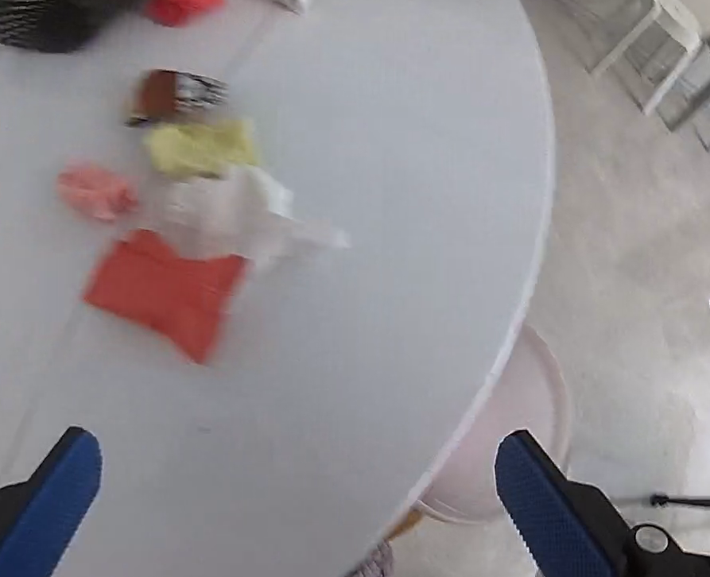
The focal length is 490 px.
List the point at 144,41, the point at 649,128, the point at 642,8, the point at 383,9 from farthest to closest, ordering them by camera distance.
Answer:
1. the point at 649,128
2. the point at 642,8
3. the point at 383,9
4. the point at 144,41

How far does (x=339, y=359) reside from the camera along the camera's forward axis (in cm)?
27.1

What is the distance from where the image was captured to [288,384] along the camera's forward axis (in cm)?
26.0

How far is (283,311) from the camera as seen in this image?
27.2 cm

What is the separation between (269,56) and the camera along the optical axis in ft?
1.087

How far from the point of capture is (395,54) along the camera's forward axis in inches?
14.23

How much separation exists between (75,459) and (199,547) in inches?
6.44

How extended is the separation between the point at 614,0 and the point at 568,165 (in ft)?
3.260

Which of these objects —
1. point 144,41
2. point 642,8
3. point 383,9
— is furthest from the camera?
point 642,8

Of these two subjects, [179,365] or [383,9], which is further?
[383,9]

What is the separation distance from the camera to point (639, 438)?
120.5 centimetres

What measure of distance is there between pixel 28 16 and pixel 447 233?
33.3 cm

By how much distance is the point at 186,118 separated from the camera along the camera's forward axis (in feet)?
0.902

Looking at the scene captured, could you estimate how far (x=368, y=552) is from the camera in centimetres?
24.2

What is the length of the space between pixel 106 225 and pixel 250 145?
0.325ft

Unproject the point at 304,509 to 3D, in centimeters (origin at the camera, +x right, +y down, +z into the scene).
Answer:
(-2.5, 11.7, 24.0)

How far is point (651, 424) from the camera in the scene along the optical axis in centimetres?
123.1

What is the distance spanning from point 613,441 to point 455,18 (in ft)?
3.925

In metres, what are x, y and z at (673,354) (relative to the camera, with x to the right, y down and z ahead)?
(1.033, 0.197, 1.328)

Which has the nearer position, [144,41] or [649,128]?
[144,41]

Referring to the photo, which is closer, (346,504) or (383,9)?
(346,504)

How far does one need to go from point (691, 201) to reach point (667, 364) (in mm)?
726

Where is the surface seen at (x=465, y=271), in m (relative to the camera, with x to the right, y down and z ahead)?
(0.071, -0.011, 0.310)
